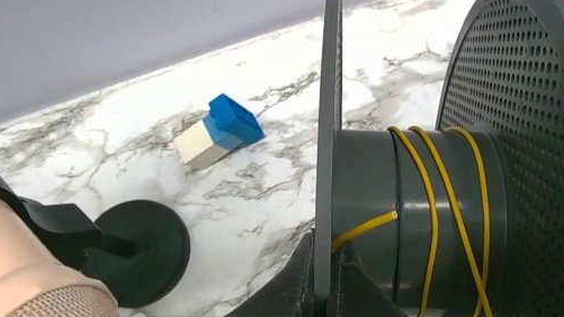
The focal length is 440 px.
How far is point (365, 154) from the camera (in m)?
0.170
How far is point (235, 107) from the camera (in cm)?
44.6
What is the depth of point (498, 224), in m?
0.162
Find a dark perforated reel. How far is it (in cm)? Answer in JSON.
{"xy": [521, 85], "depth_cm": 15.4}
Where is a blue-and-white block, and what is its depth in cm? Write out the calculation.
Position in the image: (229, 127)
Endpoints: (178, 149), (248, 112)
Size in pixels = √((248 - 178)² + (149 - 112)²) = 79 px
True size ≈ 8.2 cm
Depth = focal length × true size / size in pixels = 440 × 8.2 / 79 = 45.7 cm
